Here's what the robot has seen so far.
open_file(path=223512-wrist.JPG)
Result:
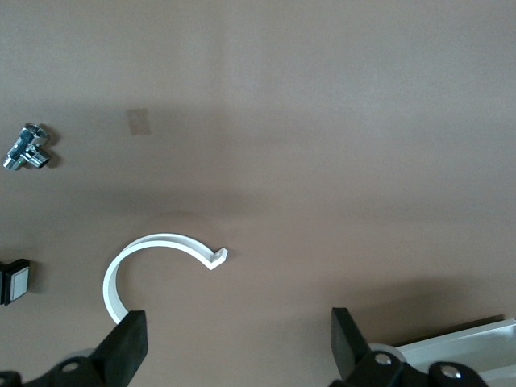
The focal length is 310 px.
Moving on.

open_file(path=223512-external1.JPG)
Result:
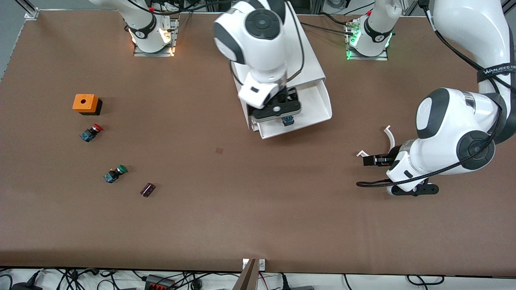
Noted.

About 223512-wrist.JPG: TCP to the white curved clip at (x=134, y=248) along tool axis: 228 mm.
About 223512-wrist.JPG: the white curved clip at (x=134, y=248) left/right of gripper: Left.
